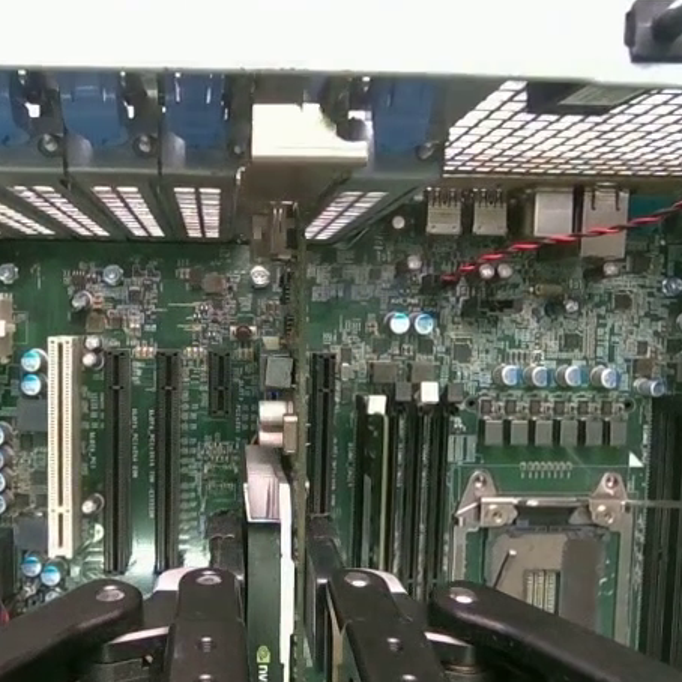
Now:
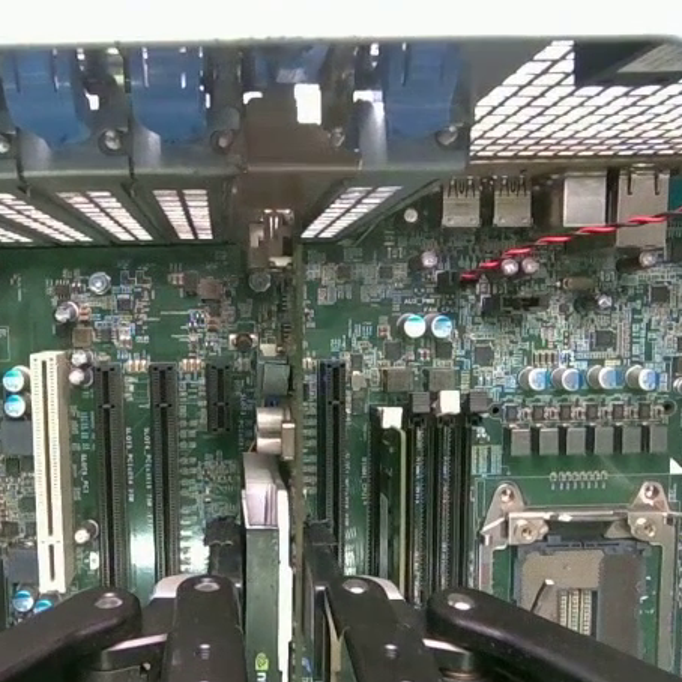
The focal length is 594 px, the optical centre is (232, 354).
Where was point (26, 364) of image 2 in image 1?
[43, 346]
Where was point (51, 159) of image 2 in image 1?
[92, 158]
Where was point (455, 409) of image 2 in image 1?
[434, 399]
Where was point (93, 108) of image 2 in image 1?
[130, 117]
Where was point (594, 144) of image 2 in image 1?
[560, 164]
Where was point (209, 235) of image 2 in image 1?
[216, 233]
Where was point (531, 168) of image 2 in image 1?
[506, 183]
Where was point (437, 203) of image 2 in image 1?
[423, 212]
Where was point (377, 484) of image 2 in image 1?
[362, 467]
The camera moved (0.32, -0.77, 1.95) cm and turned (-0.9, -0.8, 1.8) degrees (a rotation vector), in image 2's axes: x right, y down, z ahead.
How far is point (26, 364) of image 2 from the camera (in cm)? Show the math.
Same point in image 1: (43, 346)
Lens distortion: small
Without the rotation = (43, 346) rotated by (0.9, 0.8, -1.8) degrees = (52, 343)
Parallax in x = 52 - 26 = 26 px
Pixels from centre = 52 - 232 = -180 px
Depth = (focal length * move right - pixels from centre * move ahead) / parallax = (594 * 0.32 - (-180) * 1.95) / 26 = (190.08 - (-351)) / 26 = 541.08 / 26 = 20.8 cm
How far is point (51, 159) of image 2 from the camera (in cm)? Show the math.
Same point in image 1: (92, 158)
Lens distortion: small
Without the rotation = (92, 158) rotated by (0.9, 0.8, -1.8) degrees = (94, 153)
Parallax in x = 94 - 51 = 43 px
Pixels from centre = 94 - 232 = -138 px
Depth = (focal length * move right - pixels from centre * move ahead) / parallax = (594 * 0.32 - (-138) * 1.95) / 43 = (190.08 - (-269.1)) / 43 = 459.18 / 43 = 10.7 cm
